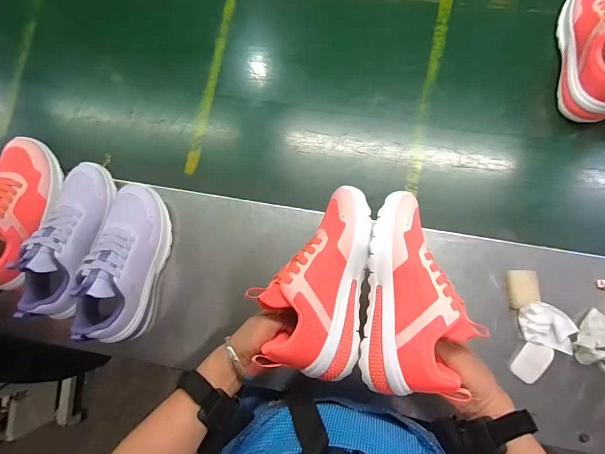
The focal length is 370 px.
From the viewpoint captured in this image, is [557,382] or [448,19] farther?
[448,19]

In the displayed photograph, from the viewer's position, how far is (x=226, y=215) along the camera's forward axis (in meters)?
0.552

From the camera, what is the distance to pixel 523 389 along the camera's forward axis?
49.0 cm

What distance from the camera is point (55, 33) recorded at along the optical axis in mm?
677

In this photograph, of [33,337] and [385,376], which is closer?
[385,376]

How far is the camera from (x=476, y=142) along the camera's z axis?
0.567 metres

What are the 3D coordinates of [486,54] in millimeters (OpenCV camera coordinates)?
(287, -268, 584)

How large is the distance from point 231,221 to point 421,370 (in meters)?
0.331

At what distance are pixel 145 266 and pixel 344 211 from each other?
287 millimetres

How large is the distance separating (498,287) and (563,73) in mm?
334

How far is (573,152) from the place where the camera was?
555 millimetres

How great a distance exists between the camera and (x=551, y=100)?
0.562m

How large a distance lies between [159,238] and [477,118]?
51.3cm

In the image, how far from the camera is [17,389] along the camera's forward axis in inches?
37.49

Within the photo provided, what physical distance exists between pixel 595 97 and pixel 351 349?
472 millimetres

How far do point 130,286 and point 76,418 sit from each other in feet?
3.301

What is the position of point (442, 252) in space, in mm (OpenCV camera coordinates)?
(199, 38, 519)

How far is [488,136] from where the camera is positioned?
1.860ft

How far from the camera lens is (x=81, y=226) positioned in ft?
1.656

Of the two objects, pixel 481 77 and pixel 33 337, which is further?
pixel 33 337

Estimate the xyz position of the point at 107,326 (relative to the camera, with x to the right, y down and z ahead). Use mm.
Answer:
(-249, 128, 465)

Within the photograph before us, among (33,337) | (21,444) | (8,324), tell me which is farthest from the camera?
(21,444)

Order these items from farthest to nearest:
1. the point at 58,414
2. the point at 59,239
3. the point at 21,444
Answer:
the point at 21,444 → the point at 58,414 → the point at 59,239
